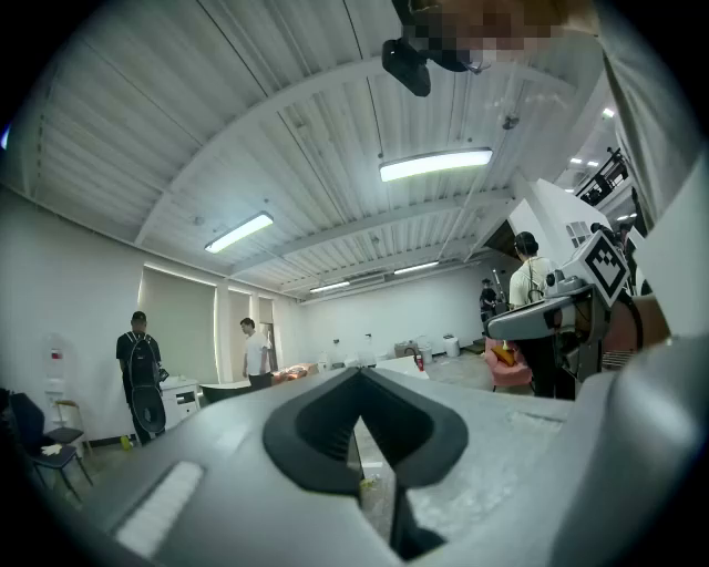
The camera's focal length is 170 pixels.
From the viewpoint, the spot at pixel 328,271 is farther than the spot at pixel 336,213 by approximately 200 cm.
